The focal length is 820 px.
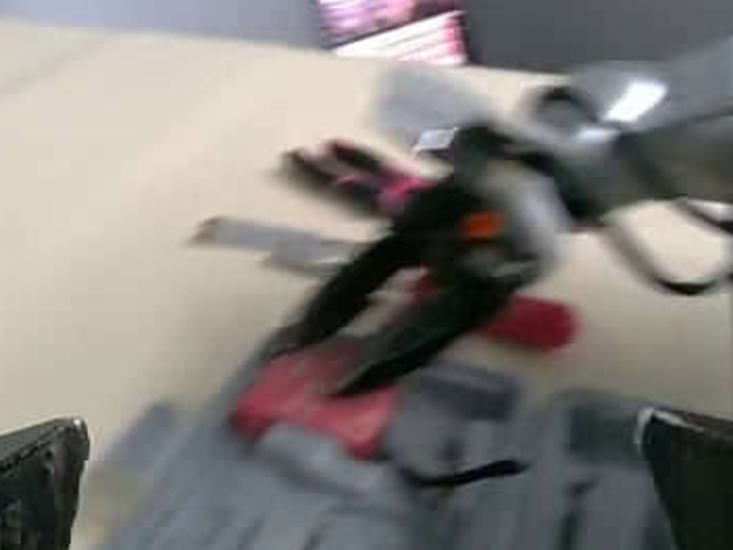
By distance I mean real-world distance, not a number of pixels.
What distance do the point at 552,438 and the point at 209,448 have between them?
0.134m

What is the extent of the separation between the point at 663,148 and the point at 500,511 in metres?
0.174

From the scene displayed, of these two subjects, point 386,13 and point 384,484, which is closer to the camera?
point 384,484

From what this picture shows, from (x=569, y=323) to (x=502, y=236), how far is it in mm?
84

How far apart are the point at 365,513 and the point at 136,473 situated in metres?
0.084

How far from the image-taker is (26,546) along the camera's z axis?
76 mm

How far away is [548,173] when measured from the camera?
346mm

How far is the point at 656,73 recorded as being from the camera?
15.07 inches

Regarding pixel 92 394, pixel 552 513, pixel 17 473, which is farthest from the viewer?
pixel 92 394

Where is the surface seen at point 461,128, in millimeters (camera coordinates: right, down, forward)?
(38, -59, 347)

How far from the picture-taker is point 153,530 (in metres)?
0.274

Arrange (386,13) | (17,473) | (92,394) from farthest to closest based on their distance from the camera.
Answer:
(386,13)
(92,394)
(17,473)

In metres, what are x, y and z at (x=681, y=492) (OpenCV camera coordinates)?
(0.036, 0.025, 0.094)

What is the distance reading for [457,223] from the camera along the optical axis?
338 mm

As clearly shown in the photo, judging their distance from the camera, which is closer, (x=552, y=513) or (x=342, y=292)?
(x=552, y=513)

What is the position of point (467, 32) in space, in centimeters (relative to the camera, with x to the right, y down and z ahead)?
(13.5, -32.8, 117.8)

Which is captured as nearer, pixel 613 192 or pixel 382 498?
pixel 382 498

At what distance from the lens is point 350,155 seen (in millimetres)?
551

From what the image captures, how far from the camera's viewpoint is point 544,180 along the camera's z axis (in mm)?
341

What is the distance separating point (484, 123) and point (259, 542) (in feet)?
0.620

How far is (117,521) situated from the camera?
273mm

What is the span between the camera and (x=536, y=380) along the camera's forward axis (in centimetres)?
37.4

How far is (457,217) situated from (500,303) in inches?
1.51
